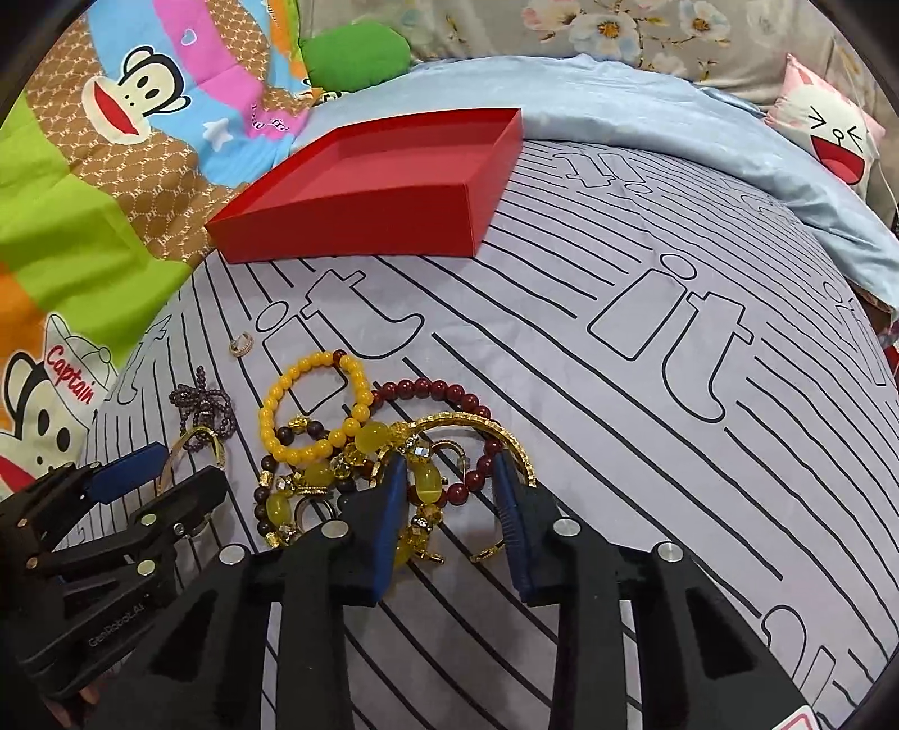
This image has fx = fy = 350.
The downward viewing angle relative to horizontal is 52°.
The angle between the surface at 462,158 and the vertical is 90°.
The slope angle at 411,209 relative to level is 87°.
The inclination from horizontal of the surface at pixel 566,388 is 0°.
